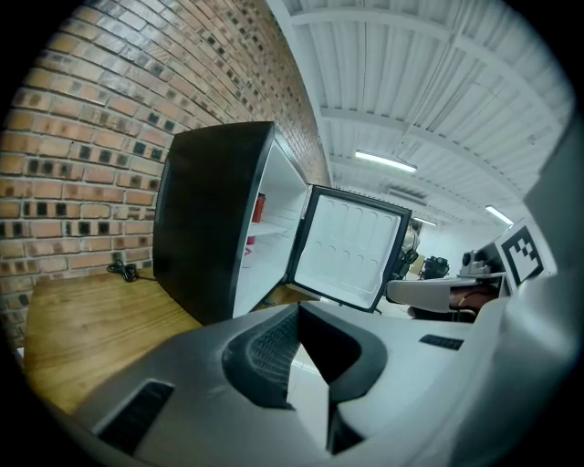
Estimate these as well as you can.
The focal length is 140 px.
The camera is separated from the spot at pixel <223, 118> by 57 cm.
The camera is separated from the spot at pixel <381, 150> by 251 cm.
The camera is separated from the spot at pixel <388, 170> by 312 cm.
The camera is separated from the spot at pixel <343, 104> by 167 cm.
The camera is separated from the spot at pixel <337, 213> by 55 cm.
The camera is separated from the spot at pixel <303, 273> by 59 cm.
From the lens, the spot at pixel <318, 270> is about 58 cm away.
As the crow flies, the spot at pixel <223, 118> to the spot at pixel <381, 150> is 318 cm.
